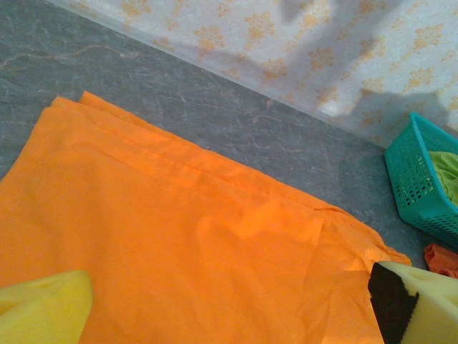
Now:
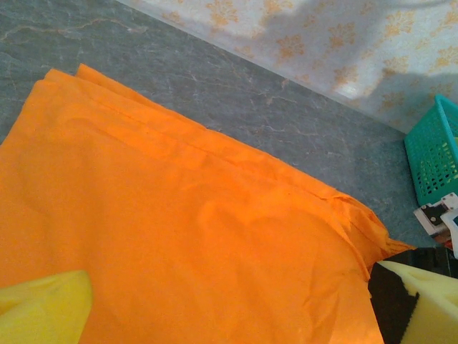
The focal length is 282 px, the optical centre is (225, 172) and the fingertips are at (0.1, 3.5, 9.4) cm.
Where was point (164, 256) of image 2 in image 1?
[164, 269]
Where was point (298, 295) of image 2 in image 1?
[291, 303]
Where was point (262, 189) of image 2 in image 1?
[256, 204]
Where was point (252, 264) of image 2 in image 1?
[247, 274]
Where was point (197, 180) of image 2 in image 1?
[194, 197]
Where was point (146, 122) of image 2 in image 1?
[145, 145]
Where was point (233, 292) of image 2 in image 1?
[229, 301]
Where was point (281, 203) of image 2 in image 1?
[274, 216]
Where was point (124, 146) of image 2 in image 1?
[126, 167]
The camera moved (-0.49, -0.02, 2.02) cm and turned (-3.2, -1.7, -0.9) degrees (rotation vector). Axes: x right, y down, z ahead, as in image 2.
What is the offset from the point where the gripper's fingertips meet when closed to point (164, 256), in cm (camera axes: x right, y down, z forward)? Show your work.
Same point in image 1: (164, 269)
Lens distortion: small
With the camera's turn undone = (164, 269) rotated by (3.2, 1.7, 0.9) degrees = (172, 250)
Disparity in x = 172 − 164 = 8 px, too small to triangulate
Depth by eye ≈ 26.8 cm
Right of the camera = (x − centre x) × depth ÷ focal length = (164 − 225) × 26.8 ÷ 282 = -5.8 cm
Down from the camera = (y − centre y) × depth ÷ focal length = (256 − 172) × 26.8 ÷ 282 = 8.0 cm
From the fingertips = (right, down, depth) − fingertips = (-5.8, 8.0, 26.8) − (0.1, 3.5, 9.4) = (-5.9, 4.5, 17.4) cm
Between the fingers? no
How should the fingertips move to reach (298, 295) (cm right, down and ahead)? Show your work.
Same point in image 1: (291, 303)
Lens distortion: small
With the camera's turn undone = (291, 303) rotated by (3.2, 1.7, 0.9) degrees = (296, 286)
Disparity in y = 286 − 295 = -9 px, too small to triangulate
Depth by eye ≈ 30.4 cm
Right of the camera = (x − centre x) × depth ÷ focal length = (298 − 225) × 30.4 ÷ 282 = 7.9 cm
Down from the camera = (y − centre y) × depth ÷ focal length = (295 − 172) × 30.4 ÷ 282 = 13.3 cm
From the fingertips = (right, down, depth) − fingertips = (7.9, 13.3, 30.4) − (0.1, 3.5, 9.4) = (7.8, 9.8, 21.0) cm
Between the fingers? no
